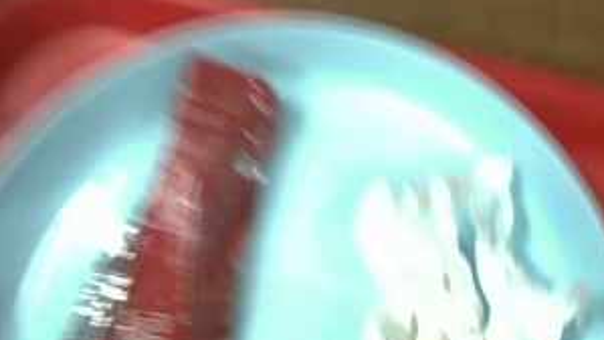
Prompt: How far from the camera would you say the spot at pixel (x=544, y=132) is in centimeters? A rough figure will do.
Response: approx. 18 cm

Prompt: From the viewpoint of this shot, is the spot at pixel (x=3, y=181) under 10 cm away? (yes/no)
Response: no

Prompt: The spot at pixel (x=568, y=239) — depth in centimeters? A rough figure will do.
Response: approx. 16 cm

